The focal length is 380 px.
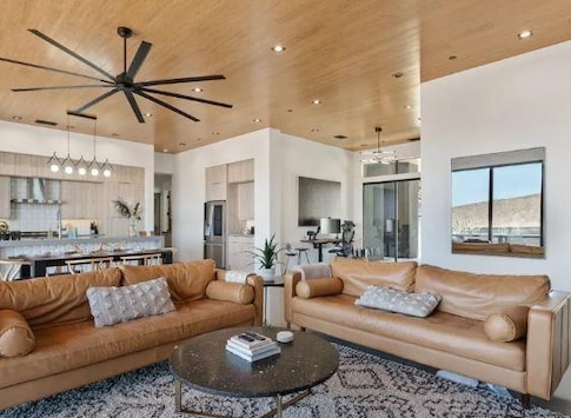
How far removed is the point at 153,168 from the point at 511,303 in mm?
8536

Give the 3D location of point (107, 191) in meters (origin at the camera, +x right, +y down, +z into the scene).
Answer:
(-4.27, -0.41, 8.98)

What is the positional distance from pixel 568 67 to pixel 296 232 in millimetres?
5610

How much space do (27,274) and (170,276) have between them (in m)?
2.90

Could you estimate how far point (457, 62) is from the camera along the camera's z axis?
195 inches

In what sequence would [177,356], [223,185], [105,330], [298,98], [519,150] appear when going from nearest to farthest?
[177,356] < [105,330] < [519,150] < [298,98] < [223,185]

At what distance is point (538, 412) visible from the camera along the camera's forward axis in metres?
2.51

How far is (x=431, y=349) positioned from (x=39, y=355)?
111 inches

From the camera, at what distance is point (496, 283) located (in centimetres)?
329

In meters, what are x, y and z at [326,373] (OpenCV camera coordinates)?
(0.23, 0.92, 2.08)

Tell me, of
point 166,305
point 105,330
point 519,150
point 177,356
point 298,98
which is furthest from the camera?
point 298,98

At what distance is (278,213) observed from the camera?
8.09 meters

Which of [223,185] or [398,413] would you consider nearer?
[398,413]

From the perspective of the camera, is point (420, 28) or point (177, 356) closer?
point (177, 356)

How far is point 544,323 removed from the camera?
97.7 inches

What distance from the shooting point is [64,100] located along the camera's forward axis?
621cm

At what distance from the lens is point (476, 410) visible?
2532 millimetres

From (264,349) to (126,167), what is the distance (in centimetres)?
809

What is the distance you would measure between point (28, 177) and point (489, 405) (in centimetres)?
891

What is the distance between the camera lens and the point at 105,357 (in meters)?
2.63

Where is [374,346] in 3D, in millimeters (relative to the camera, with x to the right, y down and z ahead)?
(797, 1238, 3357)

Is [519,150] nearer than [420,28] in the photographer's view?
No

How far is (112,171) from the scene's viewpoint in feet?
29.3
